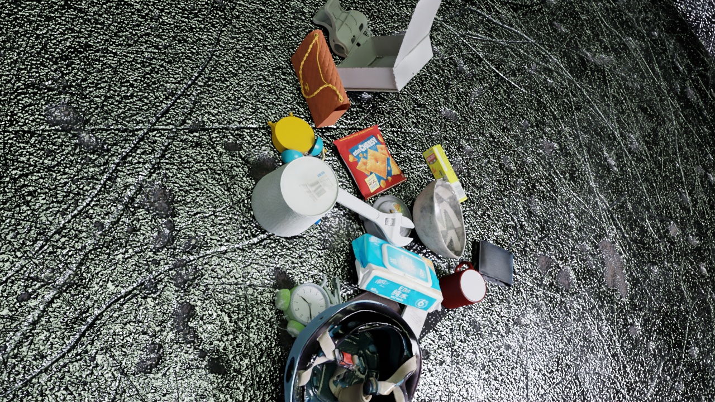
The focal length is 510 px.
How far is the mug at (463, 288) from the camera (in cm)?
111.1
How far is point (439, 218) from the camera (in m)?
1.083
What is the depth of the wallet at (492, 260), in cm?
121.3
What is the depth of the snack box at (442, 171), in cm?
122.0
